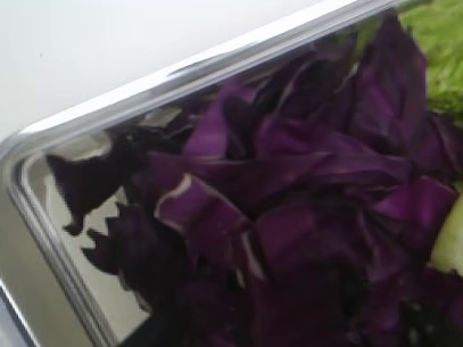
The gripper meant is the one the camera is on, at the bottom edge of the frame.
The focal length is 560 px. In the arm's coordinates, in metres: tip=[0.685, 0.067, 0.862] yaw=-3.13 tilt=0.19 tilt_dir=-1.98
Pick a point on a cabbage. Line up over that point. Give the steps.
Cabbage: at (302, 219)
Where the gripper would land: (286, 301)
Offset right in the image ~ 0.003 m
Offset up in the image ~ 0.023 m
Image right, in the arm's axes = (cos(yaw), sin(yaw)) = (cos(-3.13), sin(-3.13)) = (-1.000, -0.012)
Image up, in the arm's axes = (-sin(yaw), cos(yaw)) = (0.012, -1.000)
Move = offset right * image right + offset up * image up = 0.003 * (-1.000, -0.012) + 0.023 * (0.012, -1.000) = (-0.003, -0.023) m
Target = tip + move = (0.685, 0.067) + (-0.003, -0.023) = (0.682, 0.044) m
Length of the move = sqrt((-0.003)**2 + (-0.023)**2) = 0.023 m
Already lined up (within 0.02 m)? 0.023 >= 0.02, so no
